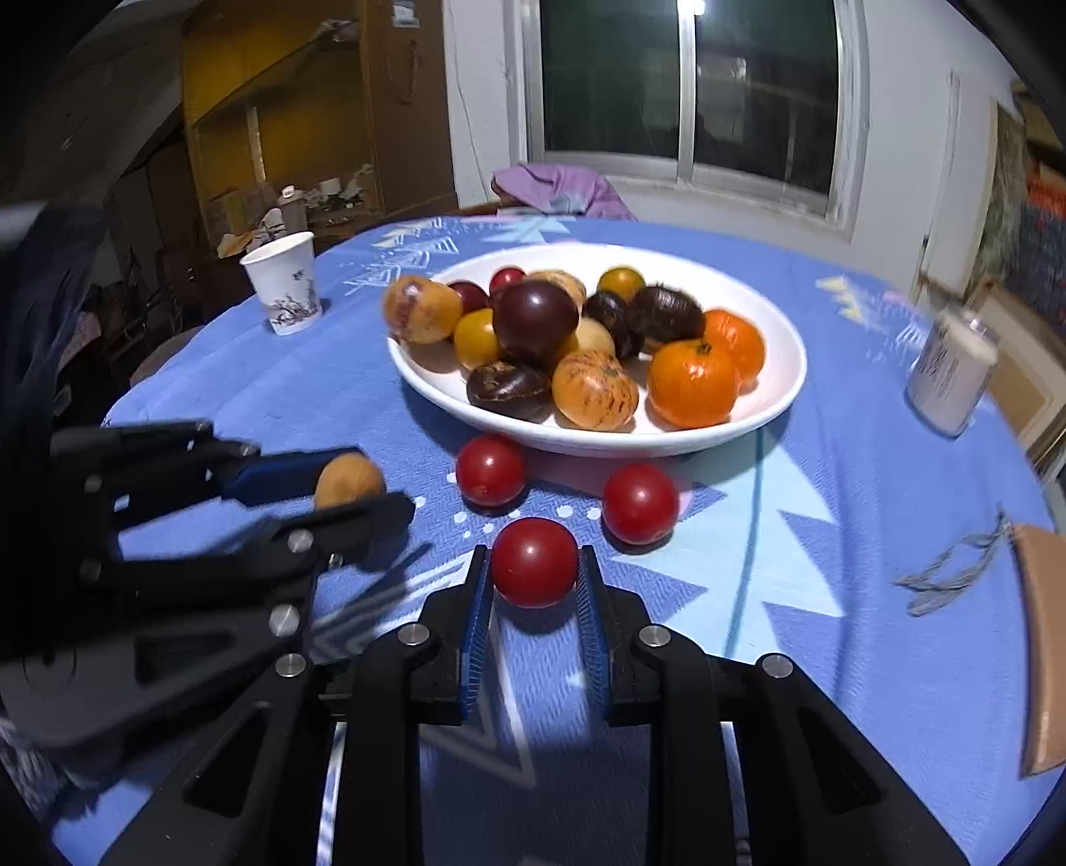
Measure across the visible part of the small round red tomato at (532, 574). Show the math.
True size ~ 2.6 cm
Edge pixels: (529, 607), (538, 517)
Size in the image = sqrt((538 - 529)**2 + (607 - 517)**2) = 90 px
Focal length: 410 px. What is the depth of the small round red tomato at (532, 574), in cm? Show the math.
Distance from the camera = focal length * true size / size in the image = 410 * 2.6 / 90 = 11.8 cm
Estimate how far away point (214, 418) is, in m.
0.231
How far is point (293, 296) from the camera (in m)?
0.300
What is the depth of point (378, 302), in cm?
34.7
